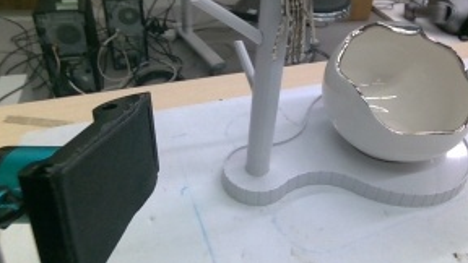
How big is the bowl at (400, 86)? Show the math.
Actual size ≈ 12.5 cm
Opposite edges: (334, 52), (462, 137)
Apparent size = √((462 - 334)² + (137 - 52)²) = 154 px
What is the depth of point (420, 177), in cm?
31.0
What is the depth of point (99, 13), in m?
1.893
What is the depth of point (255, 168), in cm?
28.8
